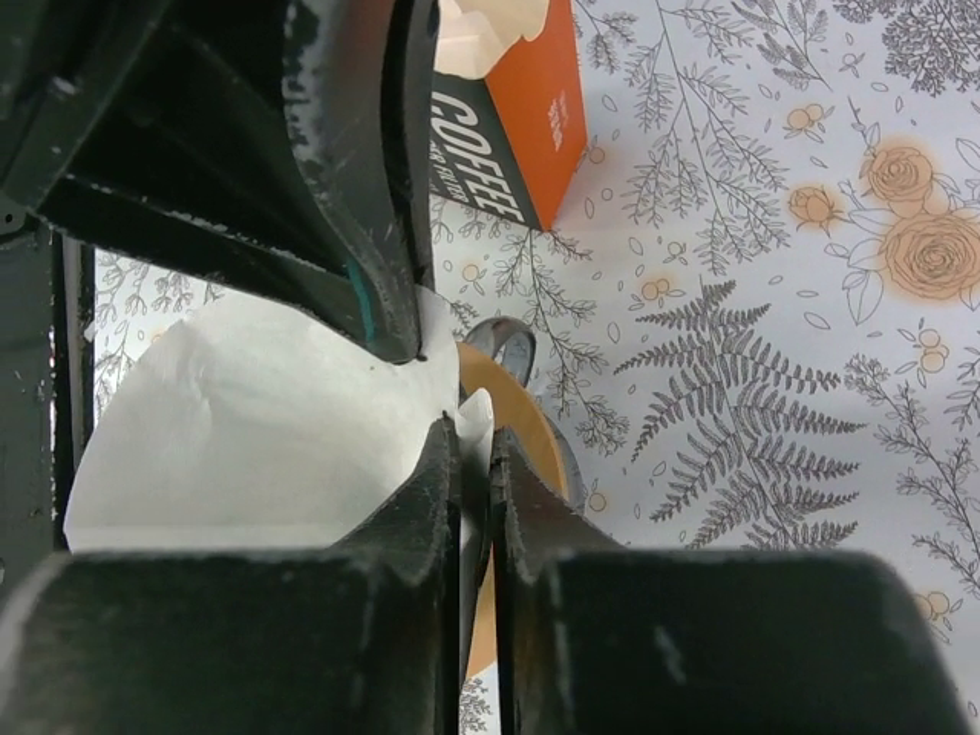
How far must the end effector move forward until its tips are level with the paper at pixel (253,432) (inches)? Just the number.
0.5
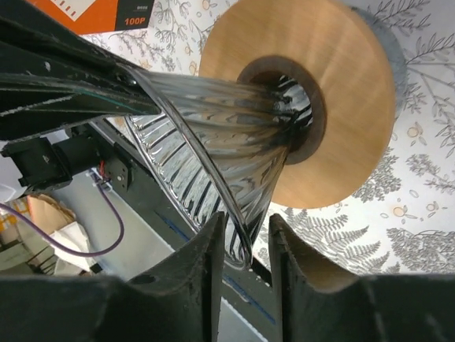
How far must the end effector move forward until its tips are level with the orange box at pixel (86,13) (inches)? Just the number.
9.0
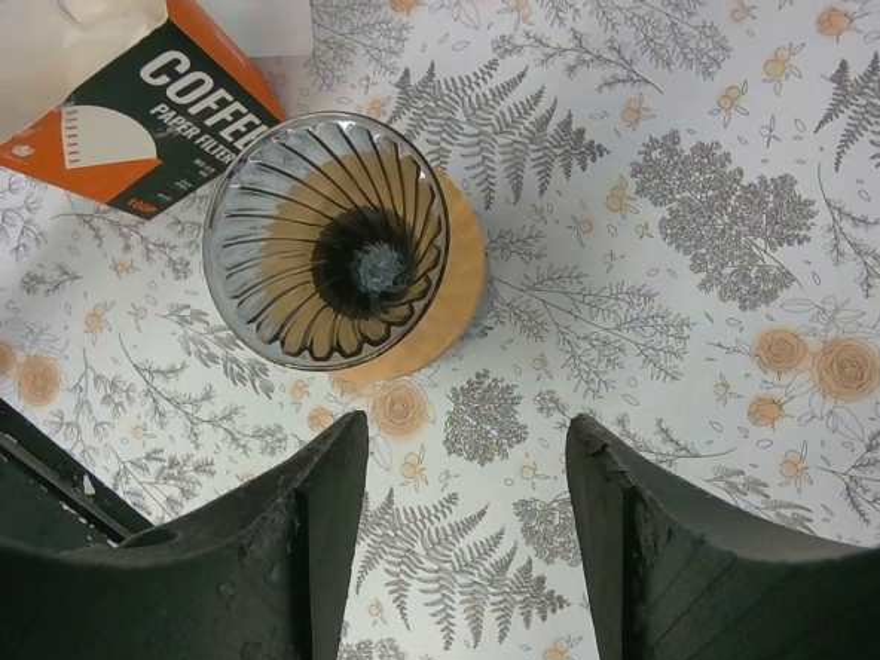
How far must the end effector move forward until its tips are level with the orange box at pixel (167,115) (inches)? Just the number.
10.2
